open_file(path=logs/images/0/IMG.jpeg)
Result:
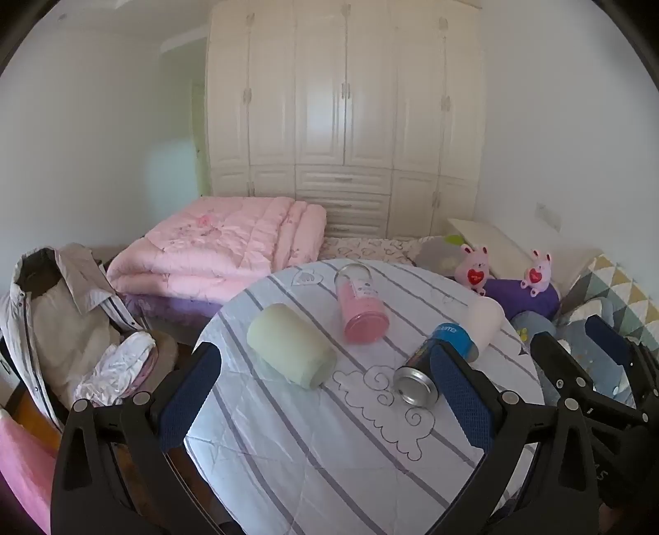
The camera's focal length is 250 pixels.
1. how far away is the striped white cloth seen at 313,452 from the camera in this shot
22 centimeters
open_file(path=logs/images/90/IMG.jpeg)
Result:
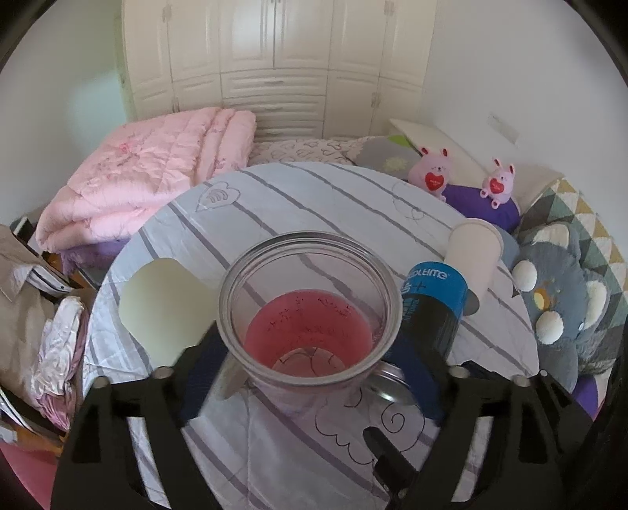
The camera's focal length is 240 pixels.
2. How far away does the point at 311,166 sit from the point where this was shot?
38 centimeters
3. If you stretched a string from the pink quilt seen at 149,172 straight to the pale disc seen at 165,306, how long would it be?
78 centimeters
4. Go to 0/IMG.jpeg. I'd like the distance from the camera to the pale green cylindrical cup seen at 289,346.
28 centimeters
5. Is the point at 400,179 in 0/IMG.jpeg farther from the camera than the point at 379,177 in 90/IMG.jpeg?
yes
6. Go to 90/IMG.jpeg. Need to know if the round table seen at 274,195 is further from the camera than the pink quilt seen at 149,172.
no
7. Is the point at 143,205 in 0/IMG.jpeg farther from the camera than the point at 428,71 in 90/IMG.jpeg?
yes
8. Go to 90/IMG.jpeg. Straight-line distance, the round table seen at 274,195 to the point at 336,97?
167 centimeters
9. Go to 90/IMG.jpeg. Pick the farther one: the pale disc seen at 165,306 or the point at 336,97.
the point at 336,97
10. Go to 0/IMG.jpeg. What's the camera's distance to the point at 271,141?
181 centimeters
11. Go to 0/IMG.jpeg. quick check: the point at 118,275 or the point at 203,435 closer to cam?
the point at 203,435
